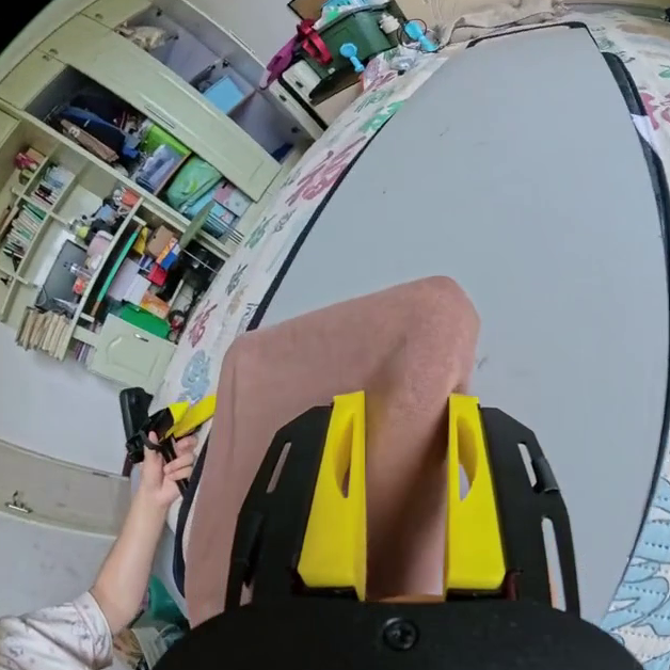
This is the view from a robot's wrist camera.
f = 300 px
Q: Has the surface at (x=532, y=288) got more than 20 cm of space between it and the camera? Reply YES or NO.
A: YES
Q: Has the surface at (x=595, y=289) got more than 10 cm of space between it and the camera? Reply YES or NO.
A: YES
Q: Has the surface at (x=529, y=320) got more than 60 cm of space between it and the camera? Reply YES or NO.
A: NO
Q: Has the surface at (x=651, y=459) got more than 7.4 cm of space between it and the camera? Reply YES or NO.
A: YES
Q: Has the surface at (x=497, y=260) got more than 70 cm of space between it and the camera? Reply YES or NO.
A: NO
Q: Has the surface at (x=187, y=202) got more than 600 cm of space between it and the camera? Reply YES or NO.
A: NO
